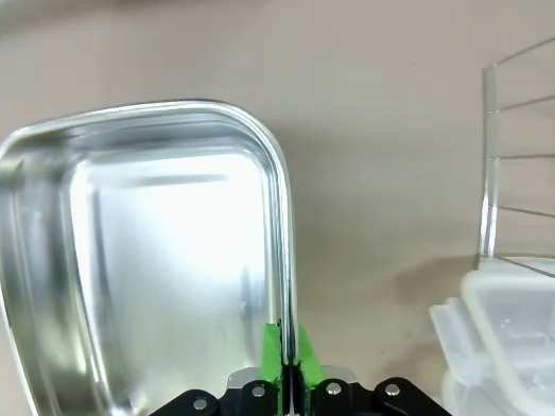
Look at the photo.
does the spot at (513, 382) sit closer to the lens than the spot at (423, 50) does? Yes.
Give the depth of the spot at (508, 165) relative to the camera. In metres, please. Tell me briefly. Roughly 0.268 m.
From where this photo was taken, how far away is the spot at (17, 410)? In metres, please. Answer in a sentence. The depth is 0.307 m.
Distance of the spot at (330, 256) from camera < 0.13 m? No.
